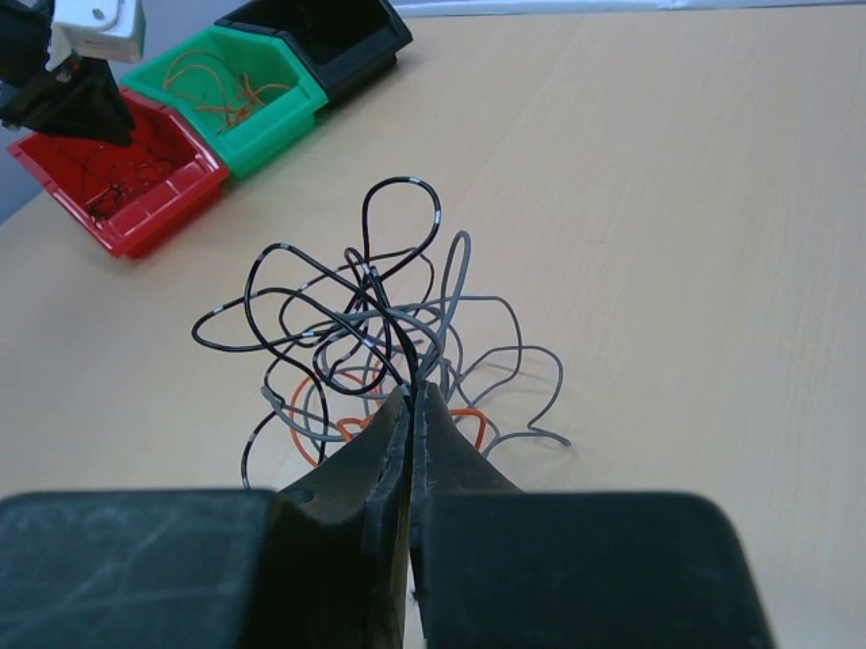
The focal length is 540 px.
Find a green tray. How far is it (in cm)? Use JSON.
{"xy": [251, 142], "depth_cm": 47.7}
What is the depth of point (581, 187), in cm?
38.5
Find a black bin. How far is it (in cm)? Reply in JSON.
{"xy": [347, 26], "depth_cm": 59.4}
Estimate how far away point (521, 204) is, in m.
0.388
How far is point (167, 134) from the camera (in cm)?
48.6
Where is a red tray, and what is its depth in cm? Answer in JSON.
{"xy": [140, 176], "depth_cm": 54.4}
